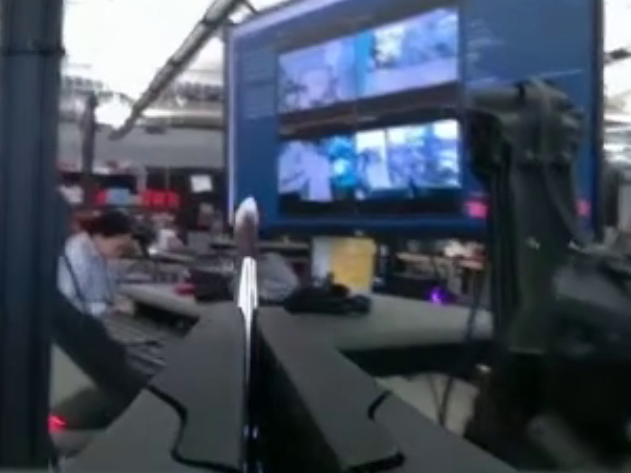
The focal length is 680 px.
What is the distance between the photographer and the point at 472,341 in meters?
0.924

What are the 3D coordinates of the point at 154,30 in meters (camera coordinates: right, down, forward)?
(-1.064, -1.364, 4.380)

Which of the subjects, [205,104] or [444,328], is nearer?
[444,328]

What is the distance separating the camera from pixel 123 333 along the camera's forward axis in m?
1.010

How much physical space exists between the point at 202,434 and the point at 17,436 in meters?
0.356

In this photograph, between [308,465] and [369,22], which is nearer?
[308,465]

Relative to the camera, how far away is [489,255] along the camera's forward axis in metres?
0.551

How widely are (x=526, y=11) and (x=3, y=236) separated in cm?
74.5

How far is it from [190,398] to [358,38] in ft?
3.511

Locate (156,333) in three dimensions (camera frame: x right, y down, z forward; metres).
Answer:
(-0.239, 0.145, 1.005)

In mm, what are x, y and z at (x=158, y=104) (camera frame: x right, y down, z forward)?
(-1080, -911, 4580)

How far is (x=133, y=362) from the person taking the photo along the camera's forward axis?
0.403m

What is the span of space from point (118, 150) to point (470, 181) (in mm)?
3950

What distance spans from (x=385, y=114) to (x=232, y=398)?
100.9 cm

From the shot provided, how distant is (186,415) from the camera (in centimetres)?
6.8

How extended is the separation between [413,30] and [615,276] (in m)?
0.730

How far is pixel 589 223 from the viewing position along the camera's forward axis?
869 millimetres

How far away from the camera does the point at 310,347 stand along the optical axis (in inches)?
3.53

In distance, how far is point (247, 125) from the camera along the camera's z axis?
127.5 cm

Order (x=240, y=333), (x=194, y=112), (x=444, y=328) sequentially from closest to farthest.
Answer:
1. (x=240, y=333)
2. (x=444, y=328)
3. (x=194, y=112)

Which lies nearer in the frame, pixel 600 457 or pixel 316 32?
pixel 600 457

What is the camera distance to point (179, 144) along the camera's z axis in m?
4.666

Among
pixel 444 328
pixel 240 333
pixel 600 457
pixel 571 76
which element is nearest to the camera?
pixel 240 333
